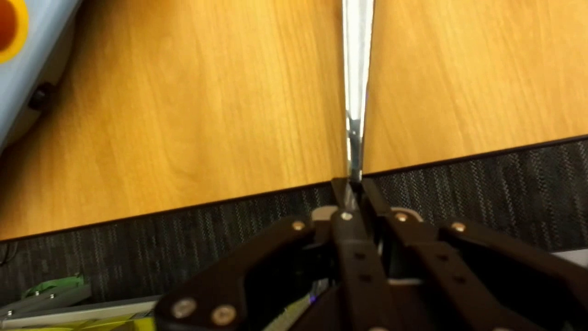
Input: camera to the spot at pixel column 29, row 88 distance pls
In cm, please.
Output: Roughly 17.3 cm.
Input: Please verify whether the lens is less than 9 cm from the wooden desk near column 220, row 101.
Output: No.
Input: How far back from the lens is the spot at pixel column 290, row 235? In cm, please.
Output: Roughly 11.2 cm.
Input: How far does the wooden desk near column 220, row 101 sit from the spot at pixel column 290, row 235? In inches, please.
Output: Roughly 4.2 in.
